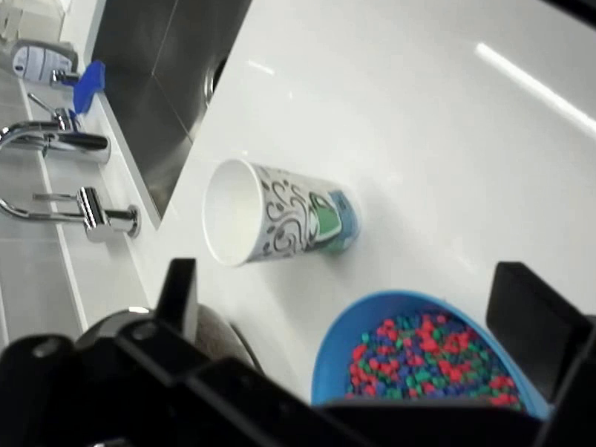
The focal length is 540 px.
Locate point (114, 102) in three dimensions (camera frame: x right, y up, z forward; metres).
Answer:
(-0.371, 0.244, 1.072)

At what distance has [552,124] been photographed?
0.352 m

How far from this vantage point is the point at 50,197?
82.0cm

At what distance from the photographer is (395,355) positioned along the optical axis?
38.3 cm

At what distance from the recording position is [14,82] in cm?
111.9

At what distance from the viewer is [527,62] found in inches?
14.49

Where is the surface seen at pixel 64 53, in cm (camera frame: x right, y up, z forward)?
(-51.0, 37.4, 115.1)

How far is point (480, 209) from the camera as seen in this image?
0.385 meters

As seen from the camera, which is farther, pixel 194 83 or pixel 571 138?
pixel 194 83

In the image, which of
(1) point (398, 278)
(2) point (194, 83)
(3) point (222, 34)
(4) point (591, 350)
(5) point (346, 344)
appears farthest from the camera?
(2) point (194, 83)

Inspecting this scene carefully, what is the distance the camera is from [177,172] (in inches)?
36.49

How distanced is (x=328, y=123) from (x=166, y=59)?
78.0 cm

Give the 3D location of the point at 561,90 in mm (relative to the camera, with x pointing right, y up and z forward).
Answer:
(158, 81, 350)

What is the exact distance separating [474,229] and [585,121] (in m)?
0.094

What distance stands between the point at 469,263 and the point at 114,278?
0.595 meters

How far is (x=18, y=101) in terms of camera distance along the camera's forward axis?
1.074 m

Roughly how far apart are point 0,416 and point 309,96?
0.478m

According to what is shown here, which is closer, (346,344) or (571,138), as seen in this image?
(571,138)

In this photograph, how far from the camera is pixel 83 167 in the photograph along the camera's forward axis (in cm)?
98.8

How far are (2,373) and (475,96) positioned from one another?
0.365m

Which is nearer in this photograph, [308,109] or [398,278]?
[398,278]

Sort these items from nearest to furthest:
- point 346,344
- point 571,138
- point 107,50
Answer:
1. point 571,138
2. point 346,344
3. point 107,50

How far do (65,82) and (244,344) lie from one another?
80.6 cm
